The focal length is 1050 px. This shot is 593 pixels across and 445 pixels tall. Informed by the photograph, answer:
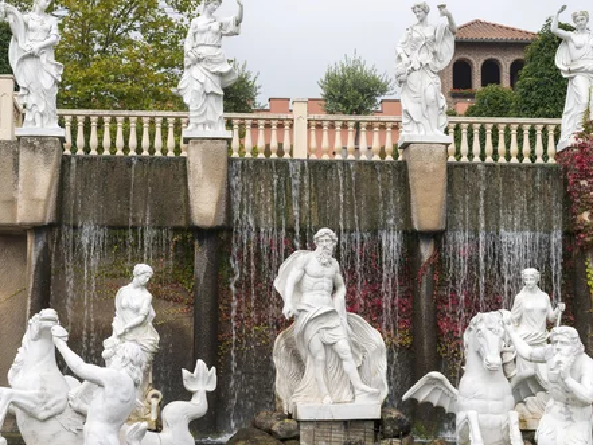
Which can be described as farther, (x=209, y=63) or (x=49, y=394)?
(x=209, y=63)

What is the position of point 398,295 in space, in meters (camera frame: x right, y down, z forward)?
(1.56, 1.11, 15.95)

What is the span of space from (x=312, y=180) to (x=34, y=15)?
15.6 feet

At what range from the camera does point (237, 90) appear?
35308 millimetres

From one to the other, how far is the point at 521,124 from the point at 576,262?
8.08 ft

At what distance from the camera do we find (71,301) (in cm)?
1570

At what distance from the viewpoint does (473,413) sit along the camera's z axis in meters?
10.4

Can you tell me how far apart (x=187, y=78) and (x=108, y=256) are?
293 cm

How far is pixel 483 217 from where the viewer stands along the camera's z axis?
625 inches

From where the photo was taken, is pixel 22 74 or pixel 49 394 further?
pixel 22 74

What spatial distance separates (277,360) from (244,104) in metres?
22.0

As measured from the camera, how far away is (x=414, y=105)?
15.6 metres

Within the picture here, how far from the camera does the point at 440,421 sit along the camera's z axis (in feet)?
50.5

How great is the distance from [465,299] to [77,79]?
12.4m

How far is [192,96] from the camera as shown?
15101mm

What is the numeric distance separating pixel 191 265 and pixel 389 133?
3.93 m

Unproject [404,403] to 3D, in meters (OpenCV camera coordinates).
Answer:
(1.59, 2.69, 15.47)

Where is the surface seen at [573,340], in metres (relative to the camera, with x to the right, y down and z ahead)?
(2.57, 1.10, 9.69)

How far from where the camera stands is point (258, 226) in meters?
15.7

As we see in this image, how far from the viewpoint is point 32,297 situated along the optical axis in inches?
593
